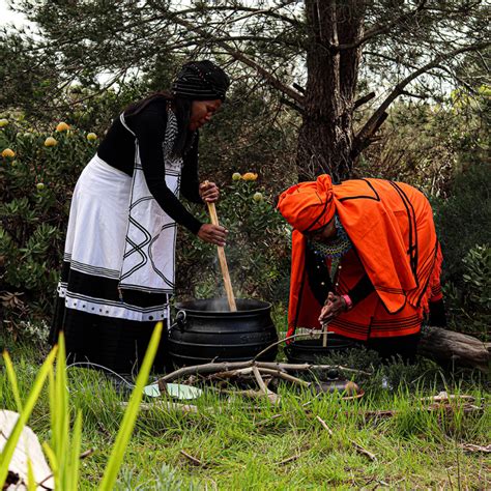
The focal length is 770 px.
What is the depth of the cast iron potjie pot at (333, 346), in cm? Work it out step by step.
Endpoints: (284, 353), (359, 342)
Actual span ≈ 41.6 cm
Span in the image = √((359 − 284)² + (353 − 342)²) = 76 px
Depth = focal length × actual span ÷ span in the image = 770 × 41.6 ÷ 76 = 421.5 cm
